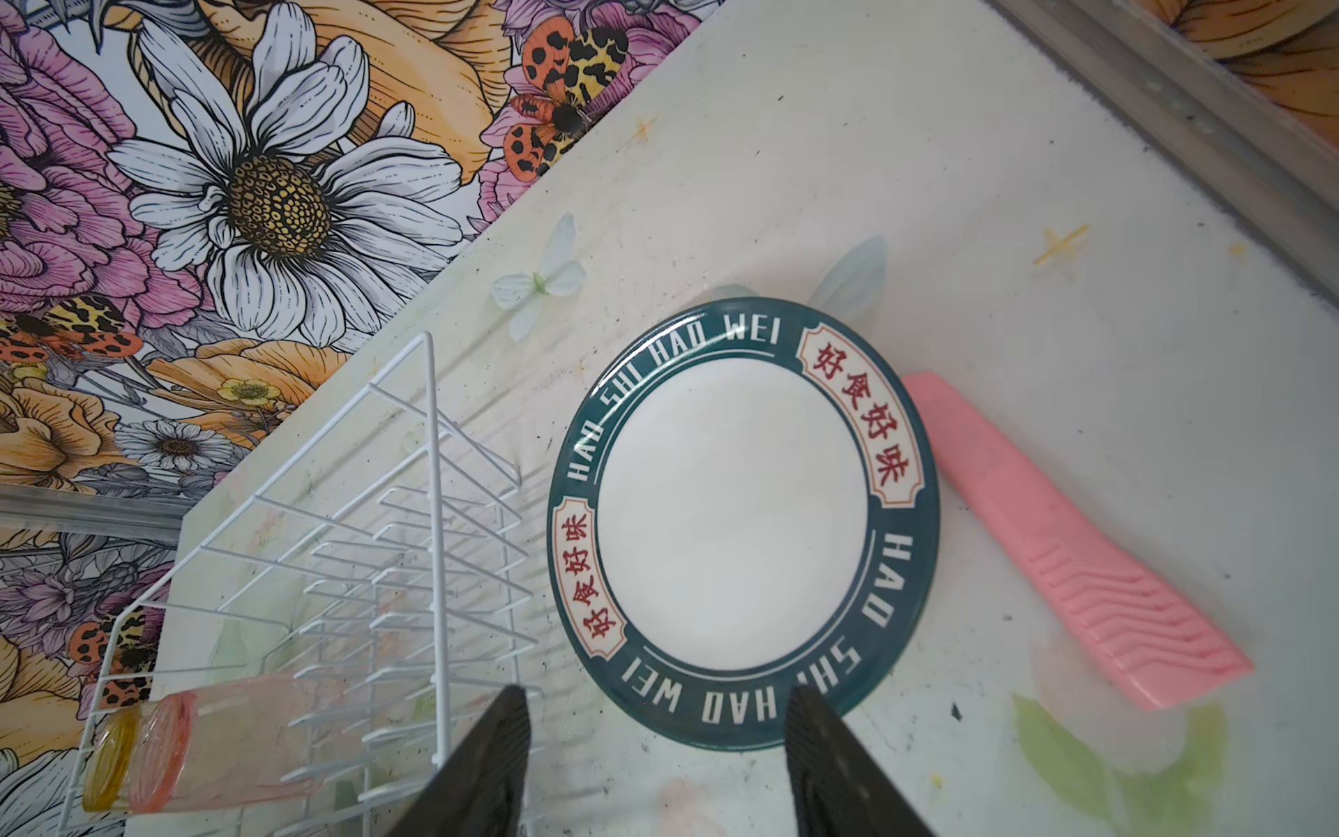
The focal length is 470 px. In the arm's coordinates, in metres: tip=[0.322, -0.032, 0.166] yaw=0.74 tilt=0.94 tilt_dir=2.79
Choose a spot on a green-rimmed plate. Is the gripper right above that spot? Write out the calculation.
Green-rimmed plate: at (746, 489)
Where the gripper would land: (812, 659)
Gap right in the picture ~ -0.028 m
Gap up in the picture ~ 0.074 m
Picture right, in the arm's axes = (cos(yaw), sin(yaw)) = (cos(0.74), sin(0.74)) = (0.738, 0.674)
Picture up, in the arm's axes = (-sin(yaw), cos(yaw)) = (-0.674, 0.738)
Move = gap right * picture right + gap up * picture up = -0.028 * (0.738, 0.674) + 0.074 * (-0.674, 0.738) = (-0.071, 0.036) m
Target = tip + move = (0.322, -0.032) + (-0.071, 0.036) = (0.251, 0.004) m
Distance to move = sqrt((-0.071)**2 + 0.036**2) = 0.080 m
Lined up (within 0.02 m)? 0.080 >= 0.02, so no
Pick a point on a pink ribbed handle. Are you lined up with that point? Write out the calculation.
Pink ribbed handle: at (1155, 643)
Where the gripper would land: (812, 659)
Gap right in the picture ~ 0.111 m
Gap up in the picture ~ 0.008 m
Picture right, in the arm's axes = (cos(yaw), sin(yaw)) = (cos(0.74), sin(0.74)) = (0.738, 0.674)
Picture up, in the arm's axes = (-sin(yaw), cos(yaw)) = (-0.674, 0.738)
Move = gap right * picture right + gap up * picture up = 0.111 * (0.738, 0.674) + 0.008 * (-0.674, 0.738) = (0.077, 0.081) m
Target = tip + move = (0.322, -0.032) + (0.077, 0.081) = (0.399, 0.049) m
Distance to move = sqrt(0.077**2 + 0.081**2) = 0.112 m
Lined up (within 0.02 m)? 0.112 >= 0.02, so no
